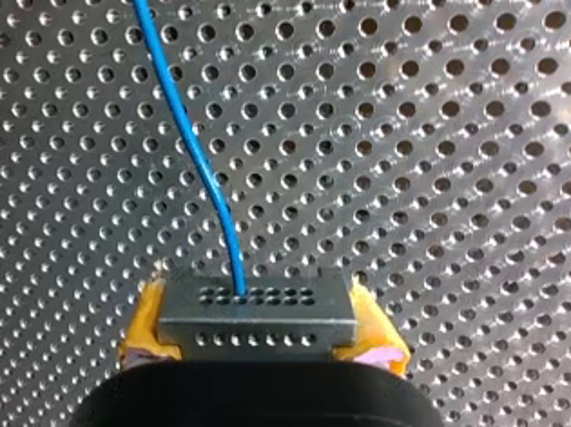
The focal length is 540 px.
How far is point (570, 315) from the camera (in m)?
0.30
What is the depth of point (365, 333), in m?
0.12
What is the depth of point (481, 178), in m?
0.28
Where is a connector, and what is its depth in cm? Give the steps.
Pixel: (256, 306)
Opposite edges: (160, 313), (352, 313)
Span in pixels = 352 - 160 = 192 px
True span ≈ 4.0 cm
Distance = focal length * true span / span in pixels = 540 * 4.0 / 192 = 11.2 cm
